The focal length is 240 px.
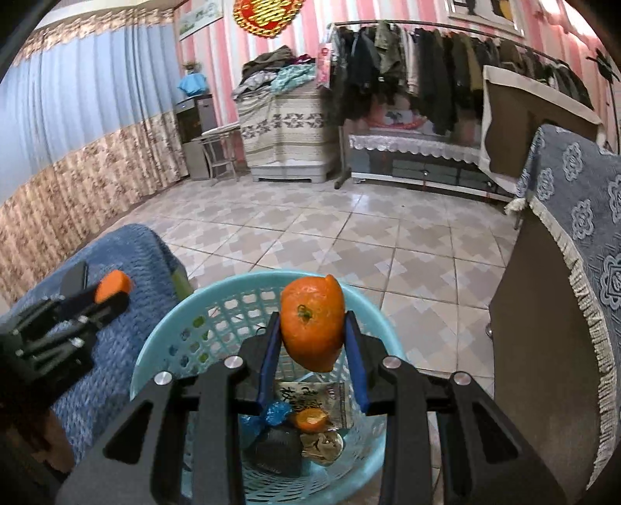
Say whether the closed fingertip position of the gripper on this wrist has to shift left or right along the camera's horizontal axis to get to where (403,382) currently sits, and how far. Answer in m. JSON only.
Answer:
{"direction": "right", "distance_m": 0.028}

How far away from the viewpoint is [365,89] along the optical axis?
1.383m

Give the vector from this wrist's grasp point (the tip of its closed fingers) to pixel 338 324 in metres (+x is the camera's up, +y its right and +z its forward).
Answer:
(0.004, 0.012, -0.020)

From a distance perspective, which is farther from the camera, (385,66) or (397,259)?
(385,66)

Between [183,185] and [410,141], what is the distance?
2516 mm

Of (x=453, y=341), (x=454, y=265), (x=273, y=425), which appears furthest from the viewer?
(x=454, y=265)

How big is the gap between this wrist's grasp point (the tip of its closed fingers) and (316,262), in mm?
978

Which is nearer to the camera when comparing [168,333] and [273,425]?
[168,333]

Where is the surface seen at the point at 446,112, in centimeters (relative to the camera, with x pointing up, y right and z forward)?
(93.6, 88.2, 117.9)

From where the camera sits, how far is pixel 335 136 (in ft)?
6.104

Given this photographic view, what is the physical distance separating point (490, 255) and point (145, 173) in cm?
330.1

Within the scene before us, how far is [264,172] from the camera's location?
6.775 ft

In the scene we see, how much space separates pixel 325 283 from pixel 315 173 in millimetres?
1923

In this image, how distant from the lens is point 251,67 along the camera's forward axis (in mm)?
1510

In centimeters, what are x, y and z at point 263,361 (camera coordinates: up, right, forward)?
(-3.9, -1.7, 7.9)

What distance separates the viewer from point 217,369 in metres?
0.070

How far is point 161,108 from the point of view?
2061 millimetres

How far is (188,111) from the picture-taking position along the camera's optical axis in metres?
2.151

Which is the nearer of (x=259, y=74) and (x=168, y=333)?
(x=168, y=333)

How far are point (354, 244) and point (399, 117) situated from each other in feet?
4.493

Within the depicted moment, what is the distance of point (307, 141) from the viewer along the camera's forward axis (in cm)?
175.1

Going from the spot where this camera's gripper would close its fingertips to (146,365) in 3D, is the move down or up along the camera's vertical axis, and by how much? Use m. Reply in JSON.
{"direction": "down", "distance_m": 0.073}

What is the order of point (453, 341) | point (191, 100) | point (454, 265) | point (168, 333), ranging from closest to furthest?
point (168, 333) < point (453, 341) < point (454, 265) < point (191, 100)

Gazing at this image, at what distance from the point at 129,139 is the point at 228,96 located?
4.130ft

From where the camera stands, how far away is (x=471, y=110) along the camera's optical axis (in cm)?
134.2

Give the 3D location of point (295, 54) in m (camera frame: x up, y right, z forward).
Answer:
(1.876, -0.153, 1.649)

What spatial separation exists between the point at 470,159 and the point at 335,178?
3.804 ft
